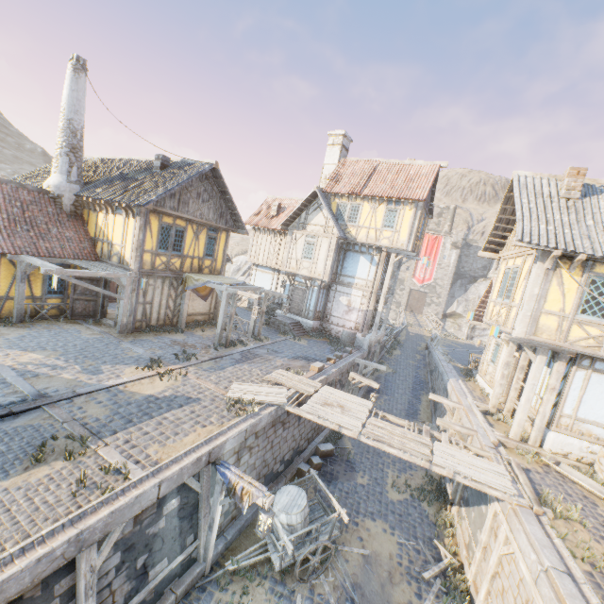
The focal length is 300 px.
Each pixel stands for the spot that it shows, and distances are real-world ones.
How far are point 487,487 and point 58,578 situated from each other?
947cm

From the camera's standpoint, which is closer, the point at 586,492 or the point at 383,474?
the point at 586,492

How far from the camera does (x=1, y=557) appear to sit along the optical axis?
14.1ft

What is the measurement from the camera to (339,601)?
7.77m

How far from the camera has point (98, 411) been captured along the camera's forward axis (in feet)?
26.5

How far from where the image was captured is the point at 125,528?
5848 mm

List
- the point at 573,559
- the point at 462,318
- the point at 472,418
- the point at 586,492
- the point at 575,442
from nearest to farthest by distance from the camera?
the point at 573,559 → the point at 586,492 → the point at 575,442 → the point at 472,418 → the point at 462,318

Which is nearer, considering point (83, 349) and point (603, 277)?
point (603, 277)

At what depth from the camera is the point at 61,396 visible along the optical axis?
829 cm

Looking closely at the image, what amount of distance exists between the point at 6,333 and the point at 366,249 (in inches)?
731

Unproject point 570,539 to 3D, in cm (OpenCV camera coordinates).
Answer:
(626, 554, 704)

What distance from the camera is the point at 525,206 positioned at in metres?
10.7

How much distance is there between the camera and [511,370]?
1509 centimetres

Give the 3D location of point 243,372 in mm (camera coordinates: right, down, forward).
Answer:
(-2425, 2937, 12617)

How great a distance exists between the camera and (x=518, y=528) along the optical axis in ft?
23.3

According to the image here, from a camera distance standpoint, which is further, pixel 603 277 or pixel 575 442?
pixel 575 442

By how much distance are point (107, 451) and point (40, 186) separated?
17387 millimetres

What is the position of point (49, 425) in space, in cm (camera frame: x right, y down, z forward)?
(-605, 295, 724)

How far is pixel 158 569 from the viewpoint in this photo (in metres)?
6.61

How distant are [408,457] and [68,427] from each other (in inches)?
353

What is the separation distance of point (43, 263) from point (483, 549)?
1741 centimetres

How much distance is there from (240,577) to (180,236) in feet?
45.3

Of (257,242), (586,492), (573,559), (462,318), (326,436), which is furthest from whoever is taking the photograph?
(462,318)
